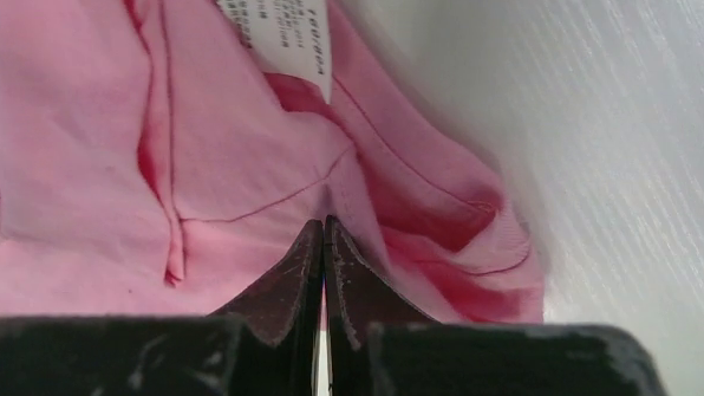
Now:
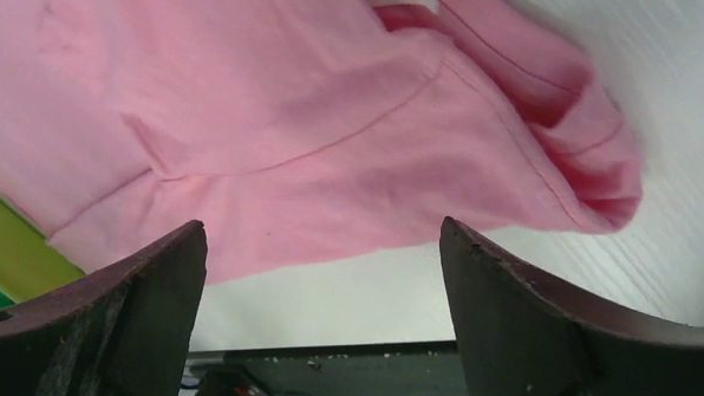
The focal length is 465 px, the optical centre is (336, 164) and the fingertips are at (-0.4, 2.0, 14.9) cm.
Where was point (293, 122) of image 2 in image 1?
[175, 189]
